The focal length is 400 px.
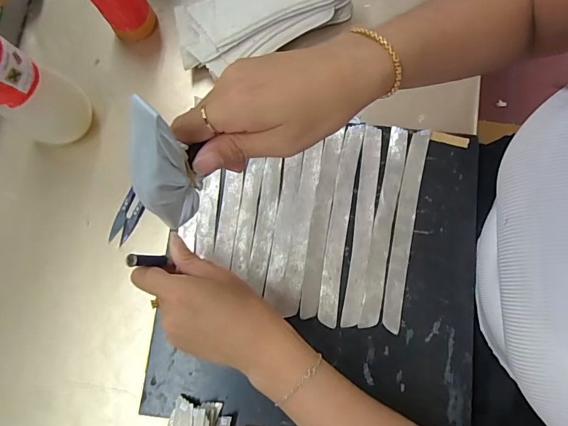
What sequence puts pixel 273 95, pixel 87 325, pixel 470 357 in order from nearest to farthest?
pixel 273 95
pixel 470 357
pixel 87 325

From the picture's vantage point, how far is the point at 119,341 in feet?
1.369

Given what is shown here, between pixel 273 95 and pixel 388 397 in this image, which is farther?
pixel 388 397

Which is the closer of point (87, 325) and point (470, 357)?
point (470, 357)

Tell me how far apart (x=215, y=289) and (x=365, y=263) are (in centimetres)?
14.9

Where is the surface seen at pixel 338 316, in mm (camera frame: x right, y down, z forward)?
(52, 99, 379)

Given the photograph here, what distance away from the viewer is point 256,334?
0.303 m

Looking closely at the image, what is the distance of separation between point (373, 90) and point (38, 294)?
395 mm

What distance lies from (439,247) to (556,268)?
6.64 inches

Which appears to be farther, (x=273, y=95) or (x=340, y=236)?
(x=340, y=236)

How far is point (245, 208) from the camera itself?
40.3 centimetres

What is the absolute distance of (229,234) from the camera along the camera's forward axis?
400mm

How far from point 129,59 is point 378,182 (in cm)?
32.0

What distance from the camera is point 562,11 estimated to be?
27.5 centimetres

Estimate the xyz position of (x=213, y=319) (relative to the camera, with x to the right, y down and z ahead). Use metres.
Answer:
(-0.052, 0.079, 0.303)

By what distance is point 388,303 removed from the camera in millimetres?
373

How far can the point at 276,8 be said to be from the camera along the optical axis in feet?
1.418

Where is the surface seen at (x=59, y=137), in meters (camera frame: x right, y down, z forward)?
(-0.233, -0.079, 0.440)

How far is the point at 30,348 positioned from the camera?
16.64 inches

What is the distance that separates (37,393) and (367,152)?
0.403 m

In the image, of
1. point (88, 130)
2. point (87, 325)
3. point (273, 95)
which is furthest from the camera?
point (88, 130)

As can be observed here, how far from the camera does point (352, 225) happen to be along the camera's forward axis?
39.3cm

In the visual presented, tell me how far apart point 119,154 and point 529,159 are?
39.4 cm
